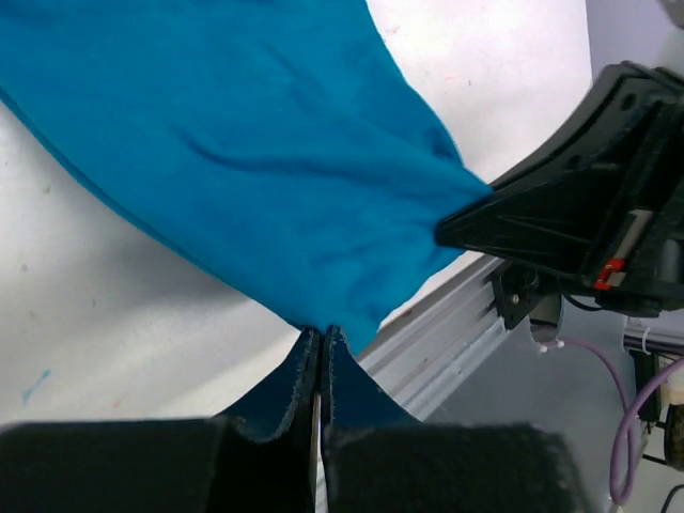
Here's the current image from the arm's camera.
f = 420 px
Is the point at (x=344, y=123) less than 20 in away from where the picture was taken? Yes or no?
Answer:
yes
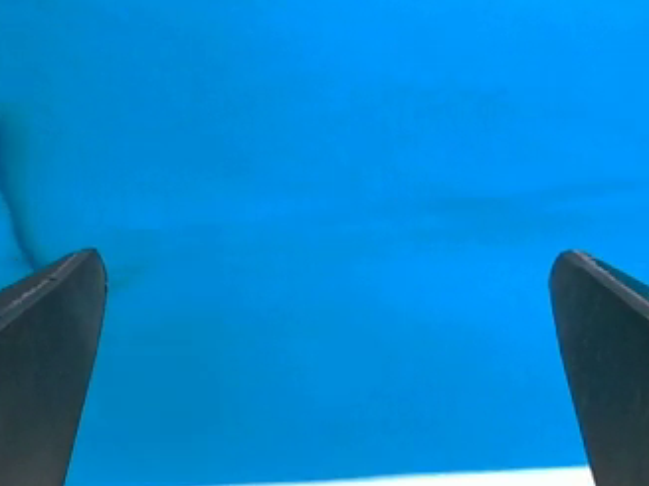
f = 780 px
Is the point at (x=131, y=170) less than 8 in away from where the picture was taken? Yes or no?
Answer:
no
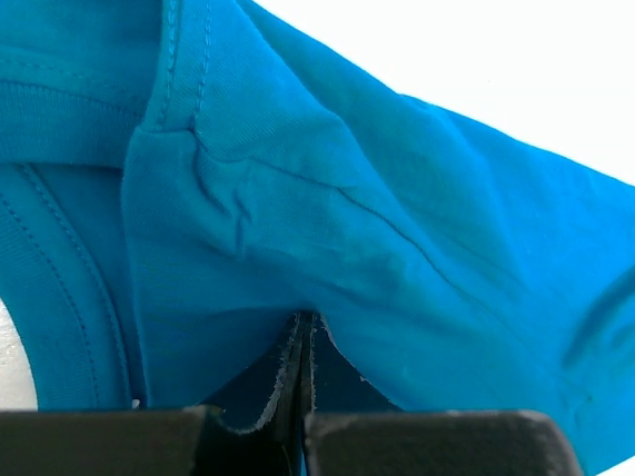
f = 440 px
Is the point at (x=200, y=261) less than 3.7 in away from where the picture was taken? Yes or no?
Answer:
no
